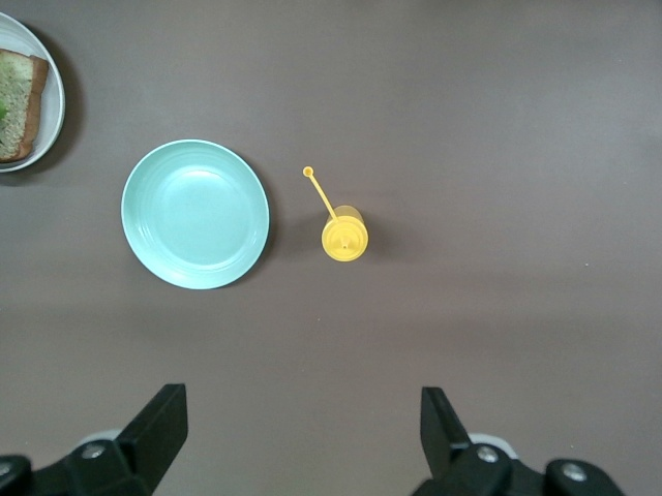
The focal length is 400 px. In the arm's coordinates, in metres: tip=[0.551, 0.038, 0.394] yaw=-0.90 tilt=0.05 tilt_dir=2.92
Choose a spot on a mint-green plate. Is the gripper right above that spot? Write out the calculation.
Mint-green plate: pixel (193, 200)
Where the gripper would land: (334, 250)
Error right in the image: about -0.191 m
Error up in the image: about 0.071 m
Image right, in the arm's axes = (cos(yaw), sin(yaw)) = (cos(-0.90), sin(-0.90)) = (0.622, -0.783)
Image up, in the arm's axes = (-sin(yaw), cos(yaw)) = (0.783, 0.622)
Move = error right * image right + error up * image up = -0.191 * (0.622, -0.783) + 0.071 * (0.783, 0.622) = (-0.063, 0.194) m
Target = tip + move = (0.551, 0.038) + (-0.063, 0.194) = (0.488, 0.232) m
Distance to move = sqrt((-0.063)^2 + 0.194^2) = 0.204 m
Lined up (within 0.02 m)? 0.204 >= 0.02, so no
